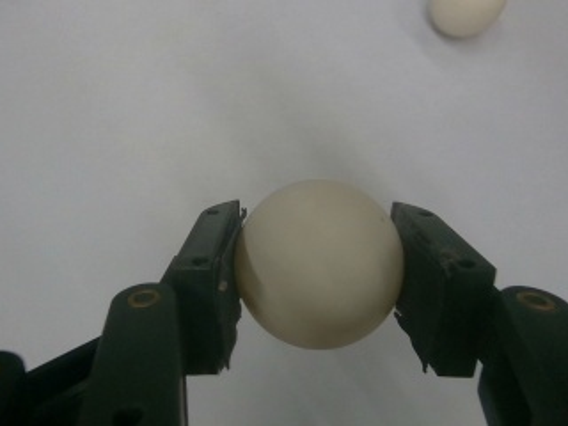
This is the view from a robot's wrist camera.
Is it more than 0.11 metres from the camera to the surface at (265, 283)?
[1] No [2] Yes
[1]
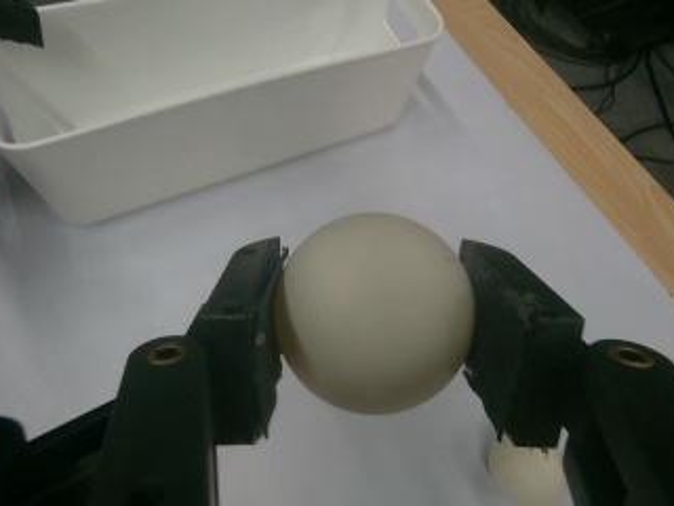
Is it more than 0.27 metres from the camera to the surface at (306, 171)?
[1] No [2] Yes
[2]
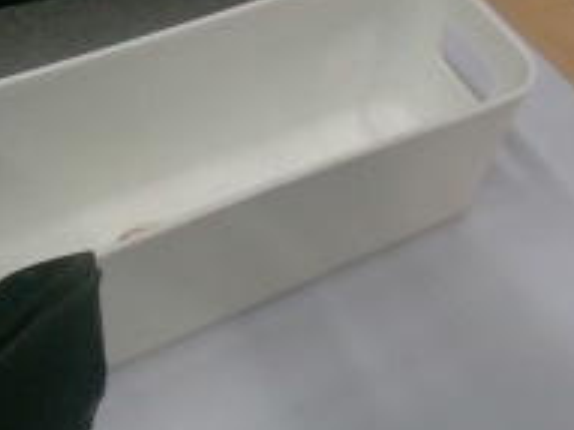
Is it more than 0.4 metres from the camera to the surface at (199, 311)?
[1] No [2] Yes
[1]
